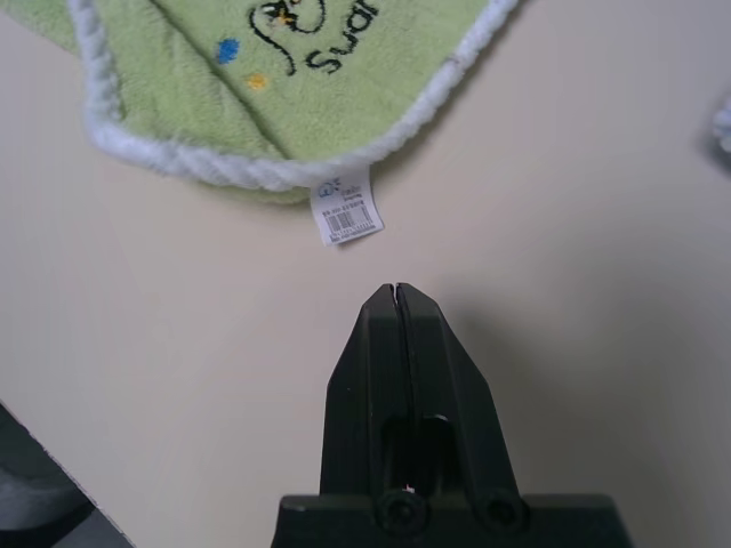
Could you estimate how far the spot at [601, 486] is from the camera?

The camera is 162mm from the spot at [601, 486].

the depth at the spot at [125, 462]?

That's 187mm.

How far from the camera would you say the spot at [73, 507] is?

209mm or so.

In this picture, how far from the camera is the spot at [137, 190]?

Roughly 197mm from the viewpoint.

